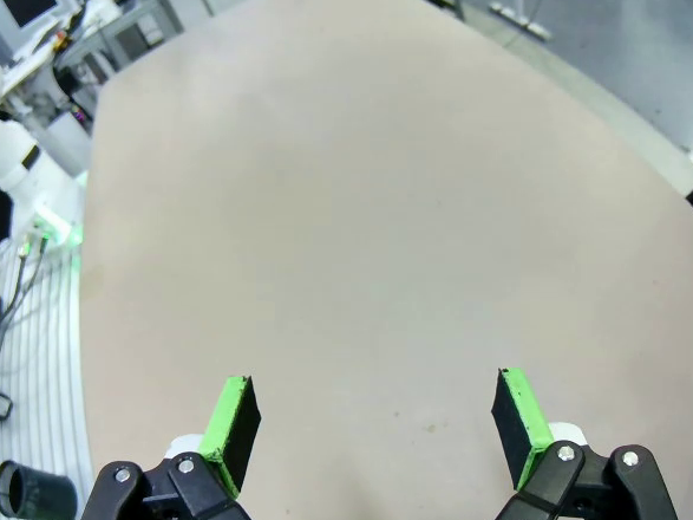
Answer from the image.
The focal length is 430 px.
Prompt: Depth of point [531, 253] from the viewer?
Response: 0.33 m

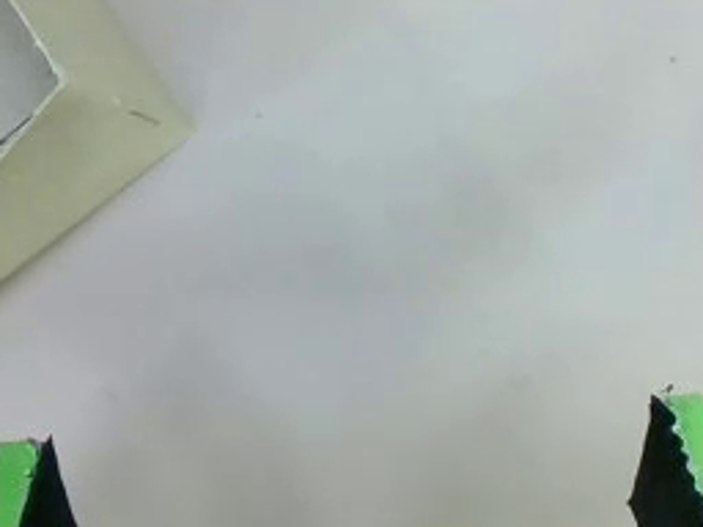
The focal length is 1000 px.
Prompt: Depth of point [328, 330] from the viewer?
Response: 0.24 m

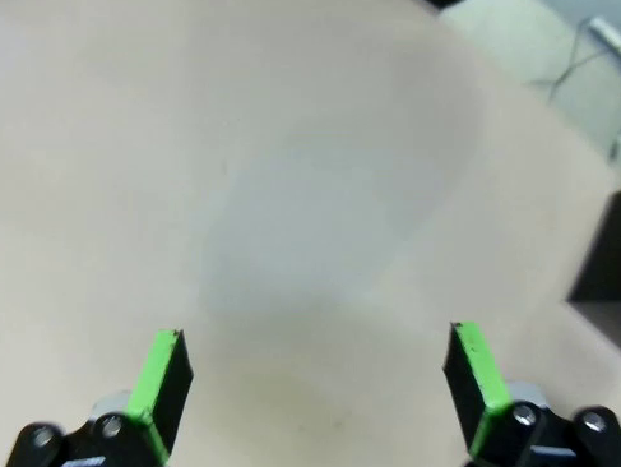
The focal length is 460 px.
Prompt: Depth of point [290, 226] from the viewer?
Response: 0.32 m

